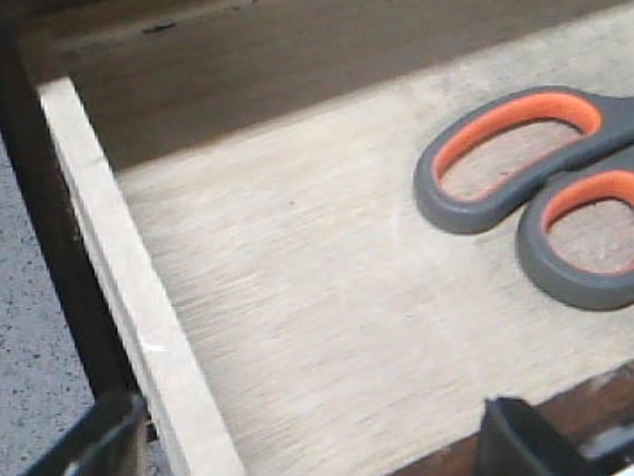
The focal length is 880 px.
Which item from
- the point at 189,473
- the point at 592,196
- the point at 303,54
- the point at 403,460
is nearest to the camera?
the point at 189,473

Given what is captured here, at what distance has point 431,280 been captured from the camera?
25.7cm

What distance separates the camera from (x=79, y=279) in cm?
27.4

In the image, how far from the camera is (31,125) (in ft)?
0.755

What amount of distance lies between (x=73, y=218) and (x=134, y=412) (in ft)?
0.530

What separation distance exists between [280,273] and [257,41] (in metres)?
0.103

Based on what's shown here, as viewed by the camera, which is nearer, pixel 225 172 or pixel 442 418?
pixel 442 418

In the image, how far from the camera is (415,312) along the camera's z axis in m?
0.250

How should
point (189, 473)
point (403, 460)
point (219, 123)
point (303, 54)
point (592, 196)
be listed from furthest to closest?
point (303, 54) → point (219, 123) → point (592, 196) → point (403, 460) → point (189, 473)

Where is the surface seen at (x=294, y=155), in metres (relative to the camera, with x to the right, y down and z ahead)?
(-0.007, -0.027, 0.288)

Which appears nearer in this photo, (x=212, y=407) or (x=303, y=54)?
(x=212, y=407)

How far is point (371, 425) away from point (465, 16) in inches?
6.85

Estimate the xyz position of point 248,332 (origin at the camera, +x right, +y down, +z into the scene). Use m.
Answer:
(-0.019, 0.026, 0.247)

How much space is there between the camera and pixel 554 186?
10.70 inches

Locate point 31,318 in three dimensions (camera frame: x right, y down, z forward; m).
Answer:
(-0.129, 0.036, 0.397)

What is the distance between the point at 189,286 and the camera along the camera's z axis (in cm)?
25.5

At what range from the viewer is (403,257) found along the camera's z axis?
0.861ft

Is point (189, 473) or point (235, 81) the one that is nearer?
point (189, 473)

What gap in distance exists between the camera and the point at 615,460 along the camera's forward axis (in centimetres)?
16.4

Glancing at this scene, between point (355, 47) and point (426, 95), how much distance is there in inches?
1.35

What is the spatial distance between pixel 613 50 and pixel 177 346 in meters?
0.220

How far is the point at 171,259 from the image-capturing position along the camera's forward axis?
0.261m

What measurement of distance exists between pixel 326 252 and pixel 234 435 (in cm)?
6.4
